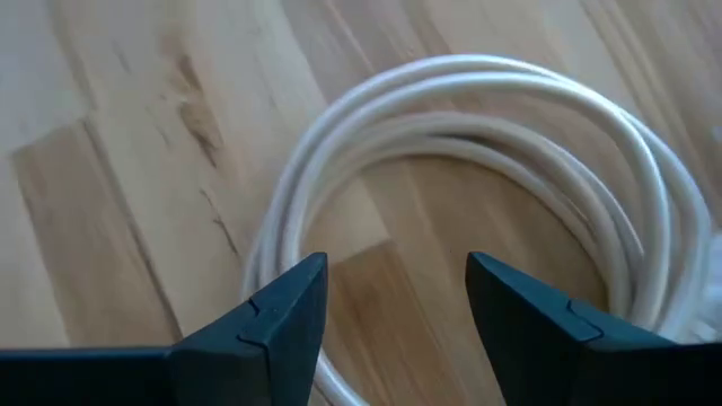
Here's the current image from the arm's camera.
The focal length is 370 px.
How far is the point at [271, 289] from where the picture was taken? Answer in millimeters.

78

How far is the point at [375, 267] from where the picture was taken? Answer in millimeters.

139

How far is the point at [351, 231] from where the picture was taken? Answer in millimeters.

142

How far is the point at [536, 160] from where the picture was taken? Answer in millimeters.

134

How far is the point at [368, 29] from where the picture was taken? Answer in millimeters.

151

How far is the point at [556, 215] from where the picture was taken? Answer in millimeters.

134

